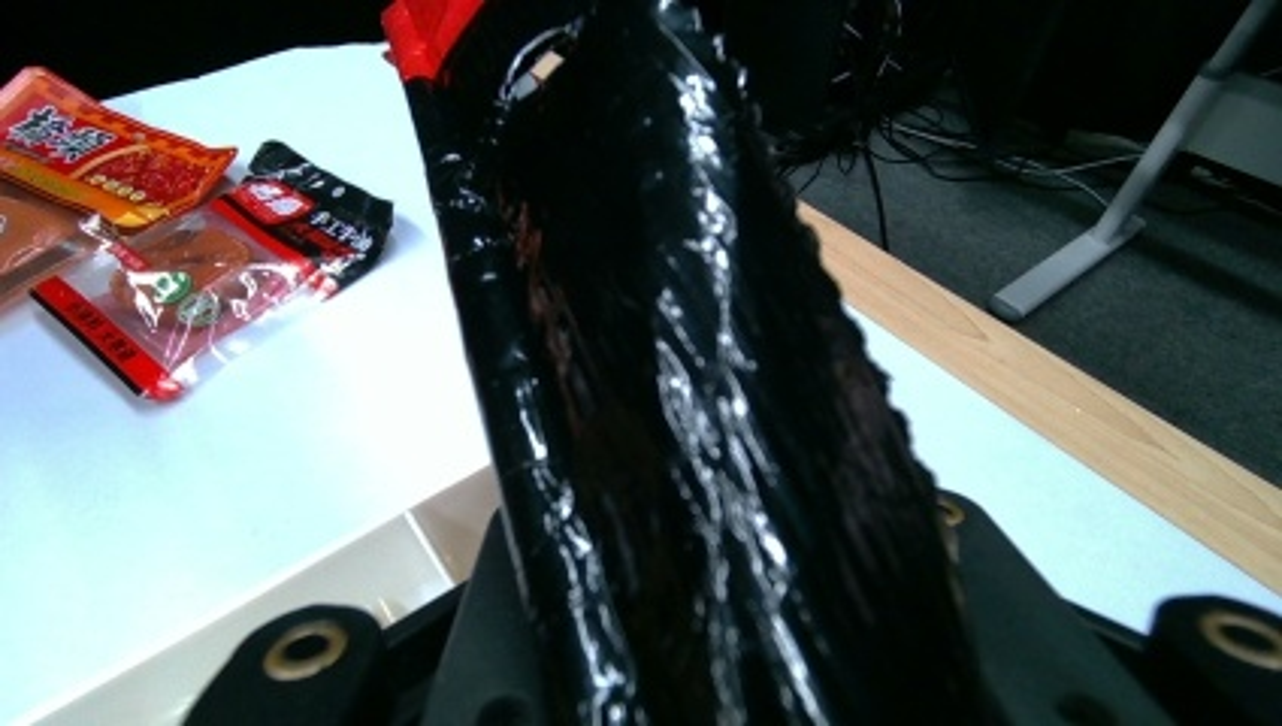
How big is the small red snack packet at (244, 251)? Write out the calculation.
Physical span ≈ 15.0 cm
Opposite edges: (93, 350), (347, 185)
Span in pixels = sqrt((347 - 93)^2 + (350 - 185)^2) = 303 px
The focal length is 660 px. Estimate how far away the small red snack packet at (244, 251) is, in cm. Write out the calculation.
Depth = focal length * physical span / span in pixels = 660 * 15.0 / 303 = 32.7 cm
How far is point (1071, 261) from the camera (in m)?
1.394
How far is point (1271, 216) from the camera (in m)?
1.575
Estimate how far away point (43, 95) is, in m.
0.427
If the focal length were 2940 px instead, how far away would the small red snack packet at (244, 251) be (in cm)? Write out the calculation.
Depth = focal length * physical span / span in pixels = 2940 * 15.0 / 303 = 145.5 cm
